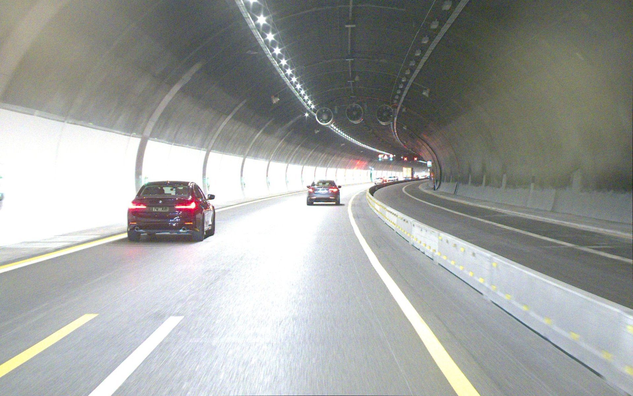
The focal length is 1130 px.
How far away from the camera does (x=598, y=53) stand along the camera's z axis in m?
34.3

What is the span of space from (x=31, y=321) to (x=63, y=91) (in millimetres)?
16518

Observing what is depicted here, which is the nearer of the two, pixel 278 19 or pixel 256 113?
pixel 278 19

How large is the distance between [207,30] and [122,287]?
74.3 ft

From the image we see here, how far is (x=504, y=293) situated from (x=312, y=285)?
11.4ft

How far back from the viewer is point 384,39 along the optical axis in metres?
54.1

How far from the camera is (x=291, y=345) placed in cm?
1040

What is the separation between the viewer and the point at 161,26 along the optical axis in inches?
1265

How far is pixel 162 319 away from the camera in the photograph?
40.6 ft

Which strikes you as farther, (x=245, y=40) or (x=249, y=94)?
(x=249, y=94)

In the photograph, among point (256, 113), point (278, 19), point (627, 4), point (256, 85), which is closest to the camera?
point (627, 4)

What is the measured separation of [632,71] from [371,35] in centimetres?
2173

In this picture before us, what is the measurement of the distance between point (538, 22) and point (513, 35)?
13.4 feet

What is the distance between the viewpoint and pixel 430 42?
52.3 metres

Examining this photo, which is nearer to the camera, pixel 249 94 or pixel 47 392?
pixel 47 392

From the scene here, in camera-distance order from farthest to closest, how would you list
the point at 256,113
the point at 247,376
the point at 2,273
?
the point at 256,113
the point at 2,273
the point at 247,376

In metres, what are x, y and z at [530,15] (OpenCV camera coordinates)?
(6.96, -5.73, 36.40)

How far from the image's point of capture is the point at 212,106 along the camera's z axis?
52.8 meters

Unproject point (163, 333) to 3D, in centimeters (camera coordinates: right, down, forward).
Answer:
(-150, 137, 1118)

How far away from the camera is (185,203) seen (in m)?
25.7

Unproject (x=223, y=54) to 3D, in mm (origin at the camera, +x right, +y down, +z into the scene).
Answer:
(-3532, -5397, 43936)

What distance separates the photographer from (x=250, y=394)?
8.06 meters

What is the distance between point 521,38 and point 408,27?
9632 mm
